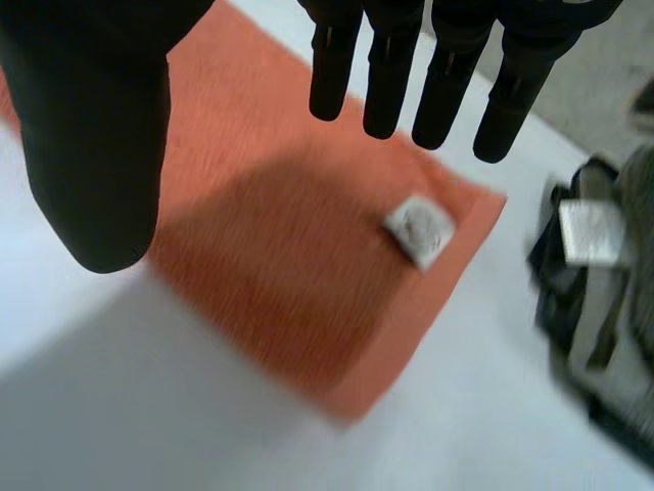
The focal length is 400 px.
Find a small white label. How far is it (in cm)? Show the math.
Location: (419, 228)
Opposite edges: (401, 203), (440, 251)
Size in pixels = sqrt((440 - 401)^2 + (251 - 203)^2) = 62 px
Actual size ≈ 3.8 cm
Depth = focal length * actual size / size in pixels = 400 * 3.8 / 62 = 24.5 cm
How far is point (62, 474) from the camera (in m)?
0.106
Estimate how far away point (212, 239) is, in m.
0.176
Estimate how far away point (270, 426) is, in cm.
13.8
